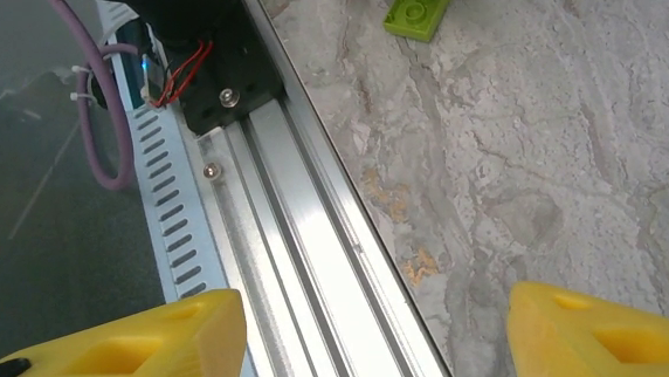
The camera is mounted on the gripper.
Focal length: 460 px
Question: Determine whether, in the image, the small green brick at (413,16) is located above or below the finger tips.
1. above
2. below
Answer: 1

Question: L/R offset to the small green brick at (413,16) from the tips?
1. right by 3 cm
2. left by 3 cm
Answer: 1

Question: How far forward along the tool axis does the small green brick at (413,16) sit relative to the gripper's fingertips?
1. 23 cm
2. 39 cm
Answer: 1

